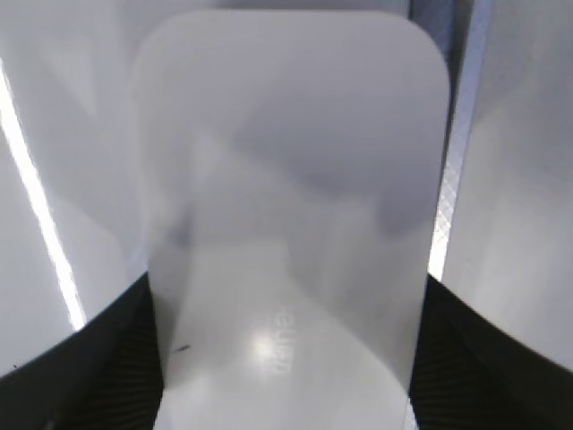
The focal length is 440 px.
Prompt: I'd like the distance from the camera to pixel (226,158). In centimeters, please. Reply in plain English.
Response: Looks like 8.7 cm.

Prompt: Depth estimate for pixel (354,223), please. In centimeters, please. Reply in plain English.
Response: Estimated at 9.1 cm.

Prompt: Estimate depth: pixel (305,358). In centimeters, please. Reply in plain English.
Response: 10.2 cm, roughly.

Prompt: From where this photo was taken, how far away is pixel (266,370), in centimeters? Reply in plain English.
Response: Depth: 10.3 cm.

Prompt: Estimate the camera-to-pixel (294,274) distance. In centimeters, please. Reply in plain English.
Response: 9.5 cm.

